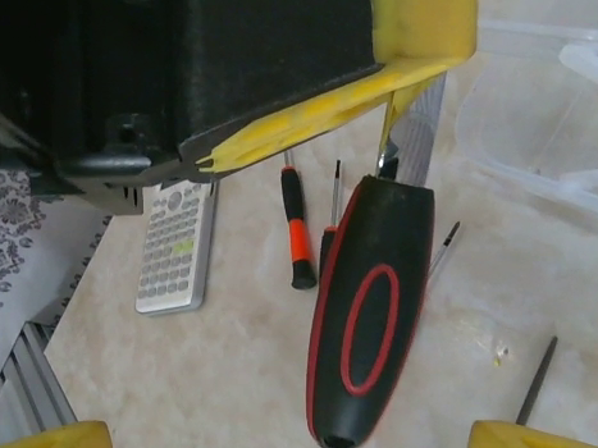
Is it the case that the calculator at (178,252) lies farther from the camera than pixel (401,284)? Yes
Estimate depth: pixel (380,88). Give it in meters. About 0.103 m
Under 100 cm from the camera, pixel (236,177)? Yes
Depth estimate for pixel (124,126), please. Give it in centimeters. About 8.4 cm
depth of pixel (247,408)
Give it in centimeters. About 33.1 cm
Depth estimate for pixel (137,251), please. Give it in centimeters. About 48.9 cm
